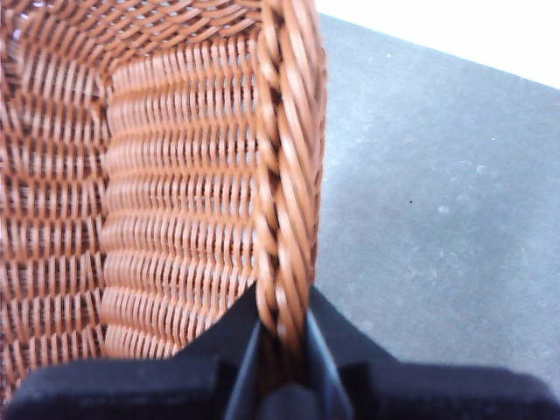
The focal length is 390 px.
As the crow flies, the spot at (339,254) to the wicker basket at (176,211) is three hundred twenty-one millimetres.
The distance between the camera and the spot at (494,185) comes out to five hundred sixteen millimetres.
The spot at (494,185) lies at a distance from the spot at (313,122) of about four hundred ninety-seven millimetres.
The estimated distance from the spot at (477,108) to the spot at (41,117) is five hundred fifty-eight millimetres.
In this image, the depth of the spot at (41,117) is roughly two hundred nineteen millimetres.
